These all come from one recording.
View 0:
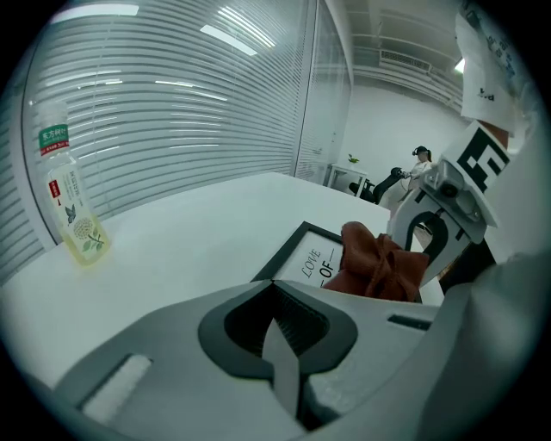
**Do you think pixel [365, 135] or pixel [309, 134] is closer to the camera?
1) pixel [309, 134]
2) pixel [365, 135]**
1)

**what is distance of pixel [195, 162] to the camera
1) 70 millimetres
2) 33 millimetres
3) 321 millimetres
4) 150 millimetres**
3)

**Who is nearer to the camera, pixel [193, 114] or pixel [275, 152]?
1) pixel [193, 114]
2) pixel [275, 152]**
1)

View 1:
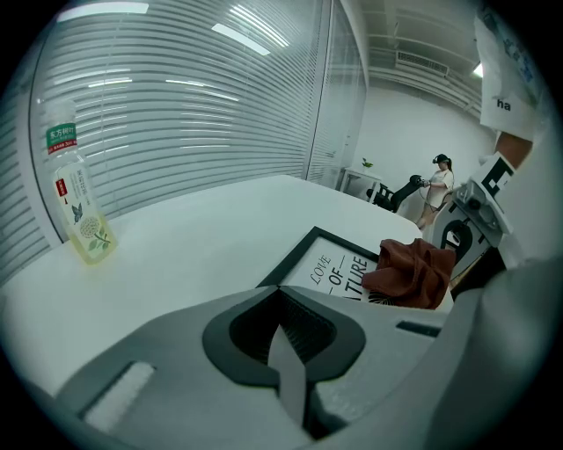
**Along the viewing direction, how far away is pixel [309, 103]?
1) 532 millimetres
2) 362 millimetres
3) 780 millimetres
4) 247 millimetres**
1)

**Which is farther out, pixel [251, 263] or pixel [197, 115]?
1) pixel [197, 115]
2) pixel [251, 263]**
1)

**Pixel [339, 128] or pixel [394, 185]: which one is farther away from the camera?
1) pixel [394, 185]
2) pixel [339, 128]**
1)

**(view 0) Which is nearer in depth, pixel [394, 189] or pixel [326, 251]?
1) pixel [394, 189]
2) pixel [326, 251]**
2)

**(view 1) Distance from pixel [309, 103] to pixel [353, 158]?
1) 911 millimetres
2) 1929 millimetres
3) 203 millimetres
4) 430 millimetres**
2)

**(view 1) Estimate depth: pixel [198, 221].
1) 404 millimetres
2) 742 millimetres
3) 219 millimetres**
3)

